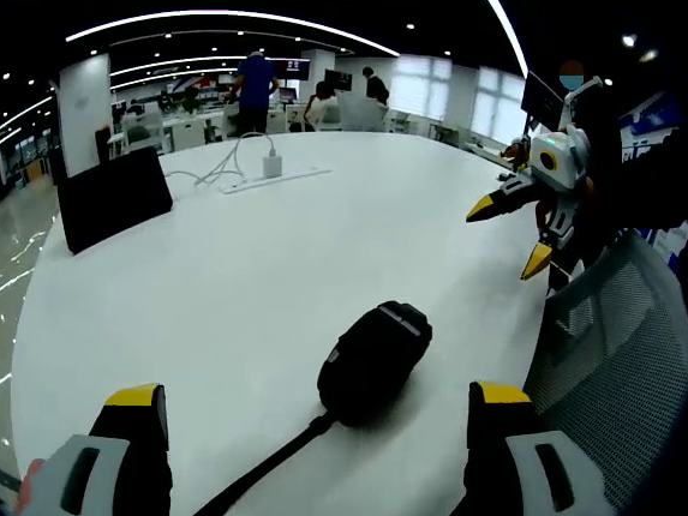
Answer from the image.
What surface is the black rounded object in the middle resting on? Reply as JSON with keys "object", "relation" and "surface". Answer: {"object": "black rounded object", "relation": "on", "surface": "white table"}
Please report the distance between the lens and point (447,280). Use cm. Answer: 32.2
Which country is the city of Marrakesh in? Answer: Morocco
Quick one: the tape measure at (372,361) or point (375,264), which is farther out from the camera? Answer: point (375,264)
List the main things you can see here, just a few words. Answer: white table, black object with a dark strap or cable, power adapter and cable, gripper fingers, mesh chair, people, desks
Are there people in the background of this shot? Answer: Yes, a few people are visible at the back of the room.
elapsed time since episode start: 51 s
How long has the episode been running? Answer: The episode has been running for 51 s.
